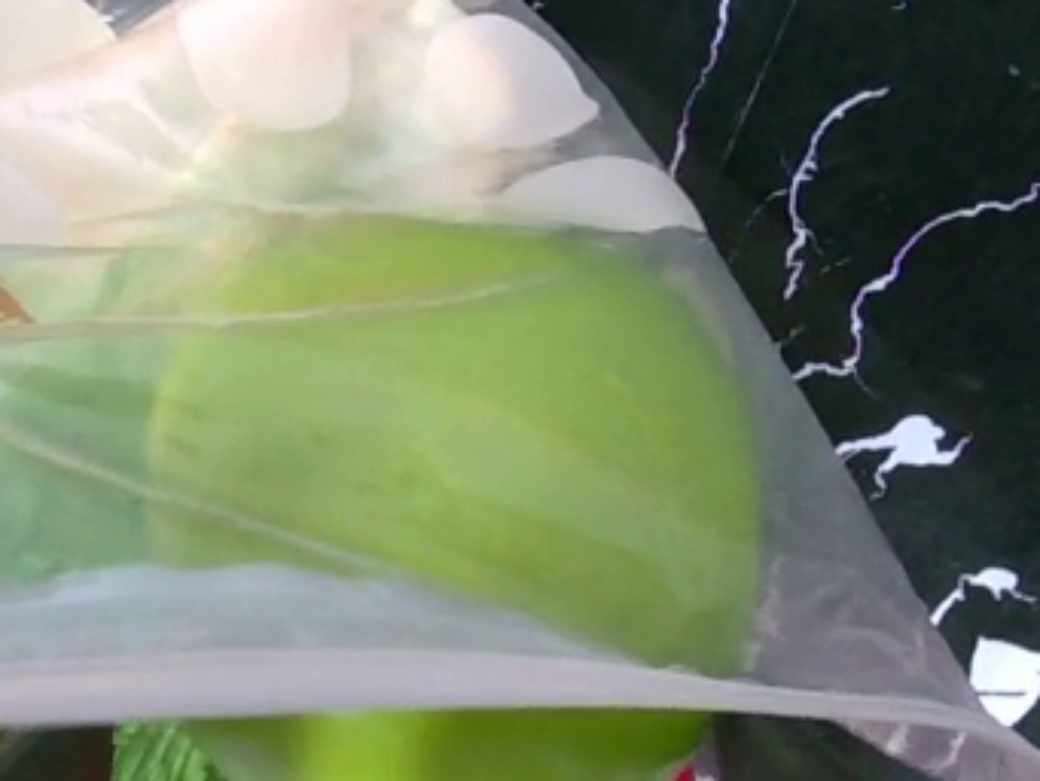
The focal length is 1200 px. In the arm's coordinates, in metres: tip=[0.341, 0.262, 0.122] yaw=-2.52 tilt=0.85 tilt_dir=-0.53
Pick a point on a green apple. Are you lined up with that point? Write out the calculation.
Green apple: pixel (507, 422)
Where the gripper would land if it went straight down: (412, 705)
Gap right in the image ~ 0.016 m
Gap up in the image ~ 0.035 m
Image right, in the arm's axes = (cos(yaw), sin(yaw)) = (cos(-2.52), sin(-2.52)) = (-0.813, -0.582)
Image up, in the arm's axes = (-sin(yaw), cos(yaw)) = (0.582, -0.813)
Move = gap right * image right + gap up * image up = 0.016 * (-0.813, -0.582) + 0.035 * (0.582, -0.813) = (0.007, -0.038) m
Goal = tip + move = (0.341, 0.262) + (0.007, -0.038) = (0.348, 0.224) m
Distance to move = sqrt(0.007**2 + (-0.038)**2) = 0.039 m
Lined up (within 0.02 m)? 0.039 >= 0.02, so no
